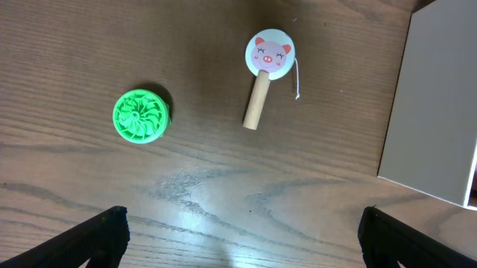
How far is the wooden handle from the fingertips, broken down into sideways, up-down and forward-back?
A: left 2 centimeters; up 1 centimeter; forward 17 centimeters B: right 2 centimeters; up 1 centimeter; forward 17 centimeters
=> B
Operator question: how far should I jog the arm left/right and up/down to center on the white face disc?
A: right 3 centimeters; down 4 centimeters B: right 3 centimeters; up 4 centimeters C: left 3 centimeters; down 4 centimeters D: left 3 centimeters; up 4 centimeters
=> B
What's the fingertip-to-target distance if the target is the green toy?
A: 11 centimeters B: 17 centimeters
=> B
